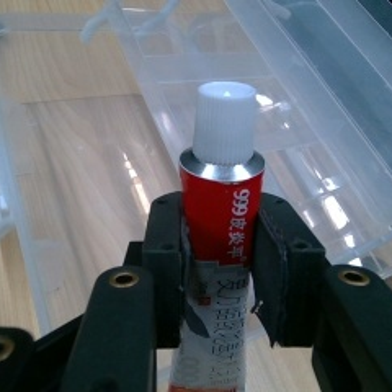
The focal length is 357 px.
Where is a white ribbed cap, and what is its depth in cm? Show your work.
Position in the image: (222, 121)
Edge pixels: (221, 164), (229, 81)
Apparent size = sqrt((229 - 221)^2 + (164 - 81)^2) = 83 px
Physical size: about 2.0 cm
Distance from the camera = focal length * physical size / apparent size = 357 * 2.0 / 83 = 8.6 cm
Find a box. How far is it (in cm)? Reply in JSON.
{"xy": [87, 147], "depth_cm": 38.3}
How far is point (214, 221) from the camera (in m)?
0.088
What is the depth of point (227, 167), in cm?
8.5
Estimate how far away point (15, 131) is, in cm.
37.0
